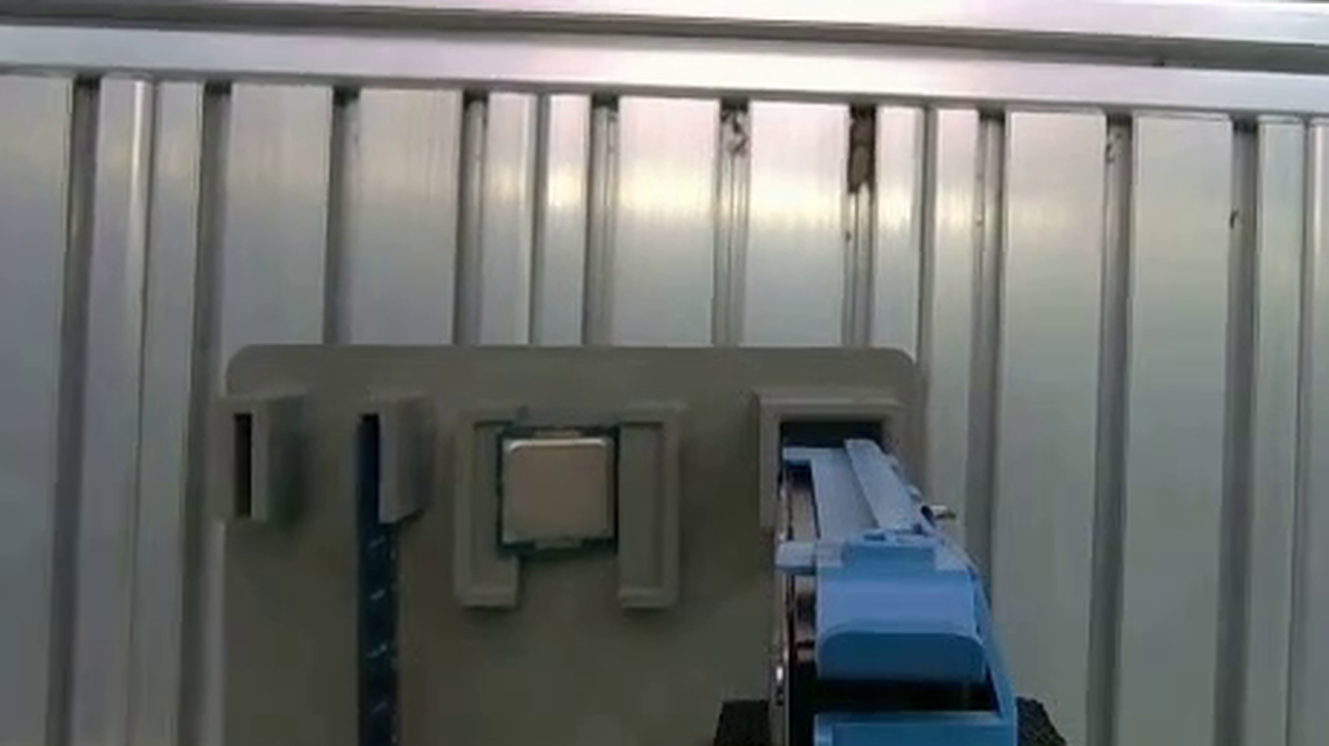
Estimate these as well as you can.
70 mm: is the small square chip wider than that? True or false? False
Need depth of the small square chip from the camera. The small square chip sits about 333 mm away.
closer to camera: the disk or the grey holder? The disk is closer to the camera.
